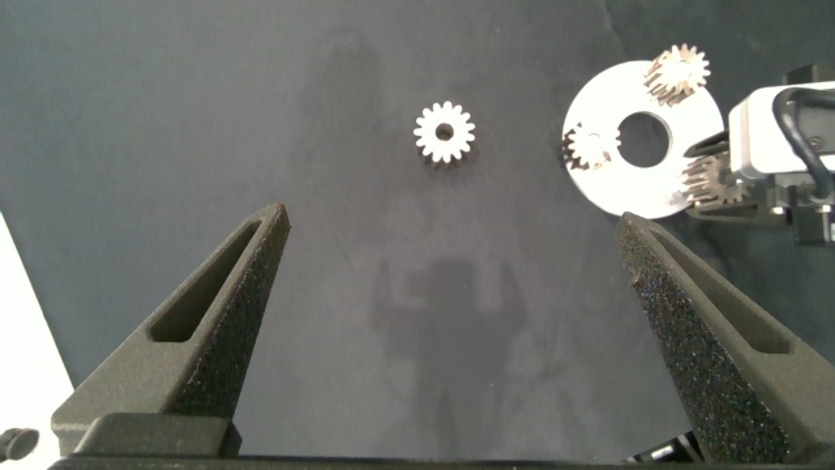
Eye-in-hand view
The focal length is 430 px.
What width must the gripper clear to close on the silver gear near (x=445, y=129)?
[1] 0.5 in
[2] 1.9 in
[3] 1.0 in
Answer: [2]
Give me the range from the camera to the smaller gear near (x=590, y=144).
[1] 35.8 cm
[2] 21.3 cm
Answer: [1]
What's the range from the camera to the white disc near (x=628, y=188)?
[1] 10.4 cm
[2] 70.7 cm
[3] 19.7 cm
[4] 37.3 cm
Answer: [4]
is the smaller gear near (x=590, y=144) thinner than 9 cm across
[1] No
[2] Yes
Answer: [2]
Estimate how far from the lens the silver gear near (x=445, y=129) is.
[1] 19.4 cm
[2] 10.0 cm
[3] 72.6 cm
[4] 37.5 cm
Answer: [4]
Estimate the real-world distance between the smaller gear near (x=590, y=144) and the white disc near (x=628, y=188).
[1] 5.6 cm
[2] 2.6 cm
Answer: [1]
